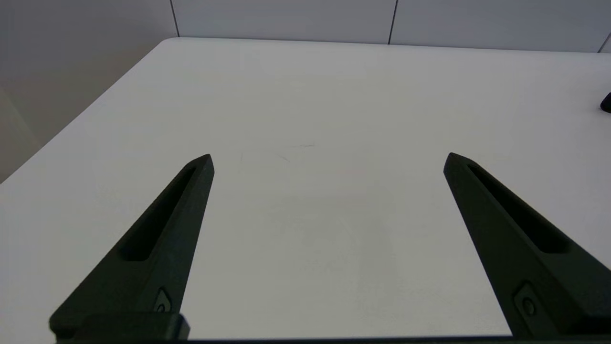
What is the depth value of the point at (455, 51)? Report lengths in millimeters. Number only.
578
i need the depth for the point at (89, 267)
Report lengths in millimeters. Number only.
218
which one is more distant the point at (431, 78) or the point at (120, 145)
point at (431, 78)
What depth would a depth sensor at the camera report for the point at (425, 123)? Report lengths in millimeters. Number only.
379
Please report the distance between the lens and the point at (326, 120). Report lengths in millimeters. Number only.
376
